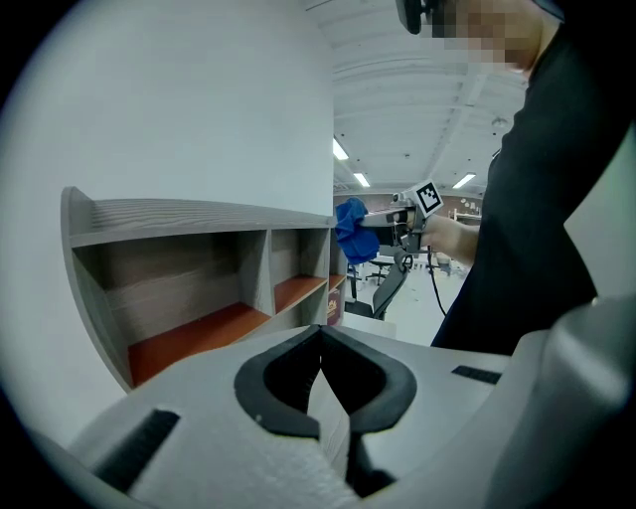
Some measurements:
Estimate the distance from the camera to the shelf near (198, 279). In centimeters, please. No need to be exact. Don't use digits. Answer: twenty-eight centimetres
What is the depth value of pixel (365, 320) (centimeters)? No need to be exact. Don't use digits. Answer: ninety centimetres
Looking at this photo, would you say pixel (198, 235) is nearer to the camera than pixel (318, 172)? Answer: yes
